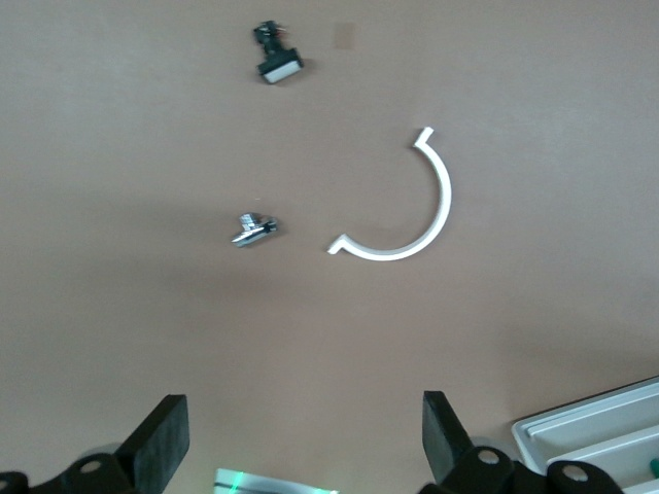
**Question:** vertical offset of the white curved strip from the tool axis in the gripper's frame?
**Answer:** 1.7 inches up

**Question:** Tell me which way, left or right, the TCP should go for the white curved strip.
**Answer:** right

**Question:** Suppose you drive the end effector forward by 6 inches. Would you still come up short of the white curved strip? Return a boolean.
**Answer:** true

